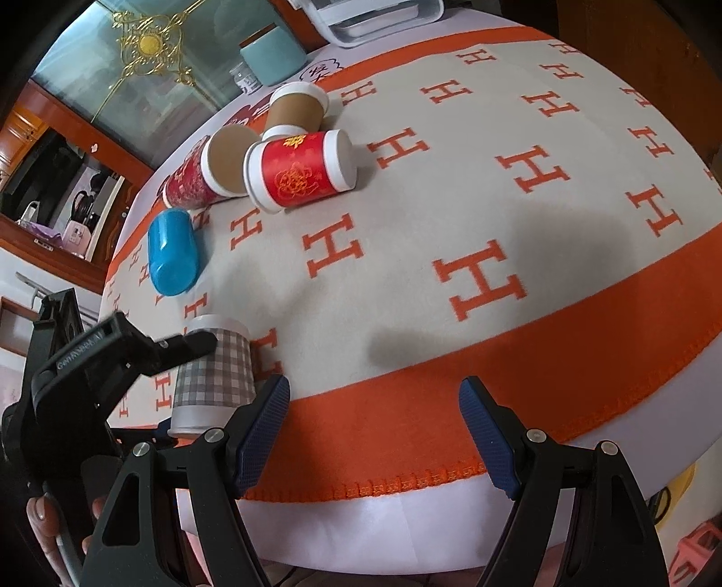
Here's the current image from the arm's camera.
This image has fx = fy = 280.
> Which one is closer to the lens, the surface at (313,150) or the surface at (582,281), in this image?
the surface at (582,281)
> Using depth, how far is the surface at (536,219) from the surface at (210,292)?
about 12.0 in
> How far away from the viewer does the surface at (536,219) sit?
about 6.3 in
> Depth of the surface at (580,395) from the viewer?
about 4.8 in
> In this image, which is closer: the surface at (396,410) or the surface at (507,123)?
the surface at (396,410)
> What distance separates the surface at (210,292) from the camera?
about 10.1 in
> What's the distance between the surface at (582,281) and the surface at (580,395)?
about 2.8 in
